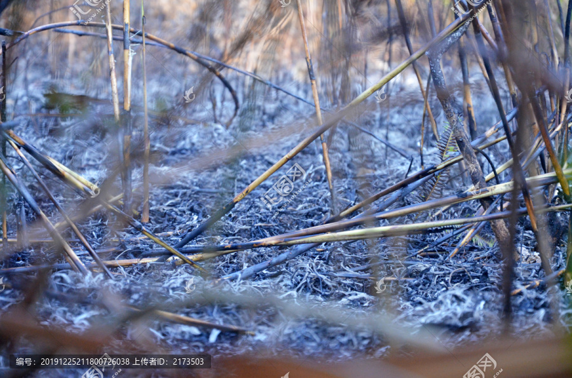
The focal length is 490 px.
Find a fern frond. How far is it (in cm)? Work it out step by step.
Location: (443, 174)
Opposite edges: (430, 199), (450, 125)
Size in pixels = sqrt((450 - 430)^2 + (199 - 125)^2) = 77 px
Real size ≈ 17.9 cm
Distance from the camera = focal length * real size / size in pixels = 490 * 17.9 / 77 = 113.9 cm
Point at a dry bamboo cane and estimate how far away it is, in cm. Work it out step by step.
Location: (460, 132)
Opposite edges: (435, 46), (504, 250)
Size in pixels = sqrt((504 - 435)^2 + (250 - 46)^2) = 215 px
Real size ≈ 41.2 cm
Distance from the camera = focal length * real size / size in pixels = 490 * 41.2 / 215 = 93.9 cm
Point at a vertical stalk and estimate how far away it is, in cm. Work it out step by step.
Location: (466, 90)
Opposite edges: (460, 38), (474, 138)
Size in pixels = sqrt((474 - 460)^2 + (138 - 38)^2) = 101 px
Real size ≈ 23.4 cm
Distance from the camera = focal length * real size / size in pixels = 490 * 23.4 / 101 = 113.5 cm
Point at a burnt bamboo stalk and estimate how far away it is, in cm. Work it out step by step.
Location: (320, 131)
Opposite edges: (175, 245), (468, 17)
Size in pixels = sqrt((468 - 175)^2 + (245 - 17)^2) = 371 px
Real size ≈ 68.8 cm
Distance from the camera = focal length * real size / size in pixels = 490 * 68.8 / 371 = 90.9 cm
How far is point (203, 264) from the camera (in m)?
1.030
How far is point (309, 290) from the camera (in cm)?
97.5
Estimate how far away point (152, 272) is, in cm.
101.9
